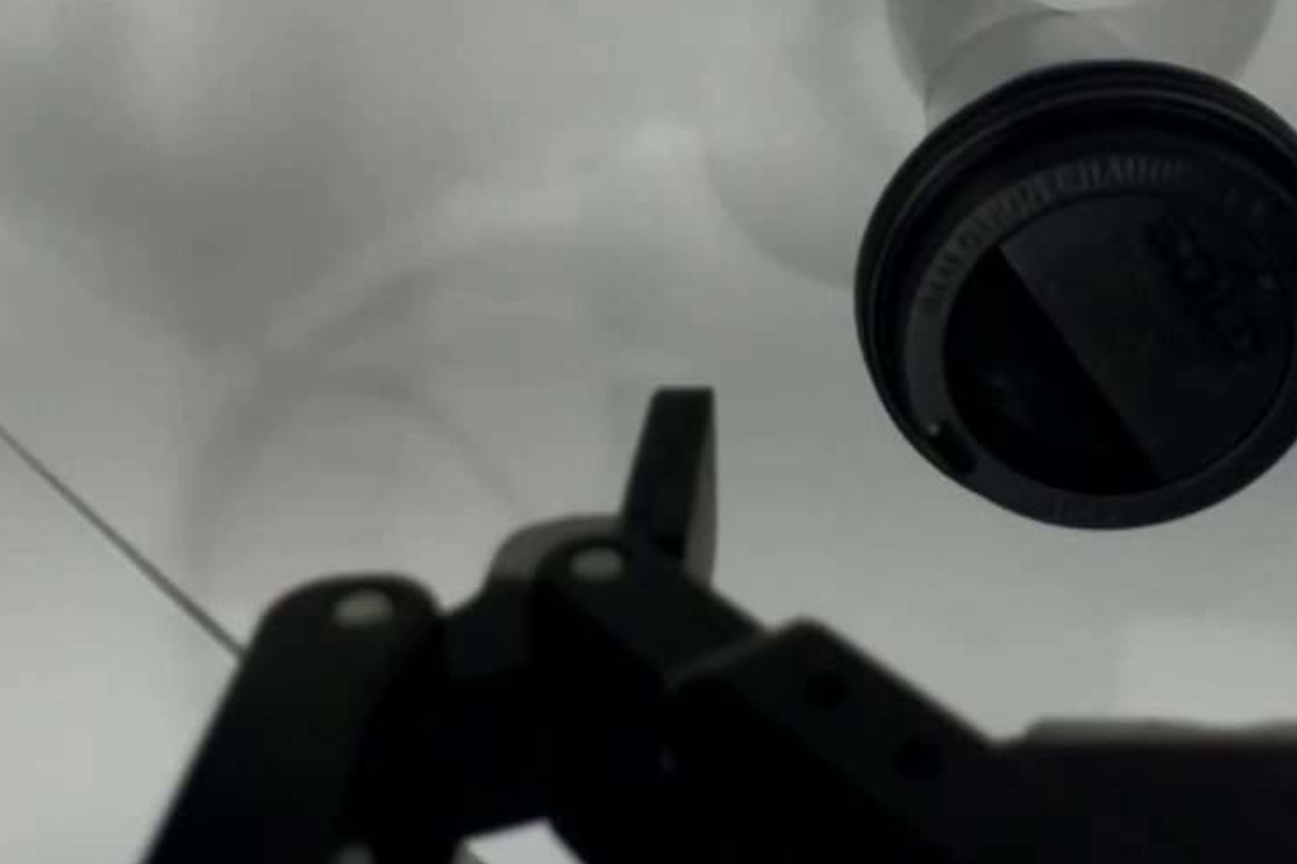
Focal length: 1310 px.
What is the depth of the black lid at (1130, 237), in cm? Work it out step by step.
Physical span ≈ 7.5 cm
Edge pixels: (999, 502), (1211, 77)
Span in pixels = √((1211 - 999)² + (502 - 77)²) = 475 px
Depth = focal length · physical span / span in pixels = 1310 · 7.5 / 475 = 20.7 cm
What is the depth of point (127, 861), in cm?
40.5
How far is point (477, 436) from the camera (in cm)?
33.2
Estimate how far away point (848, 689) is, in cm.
9.2
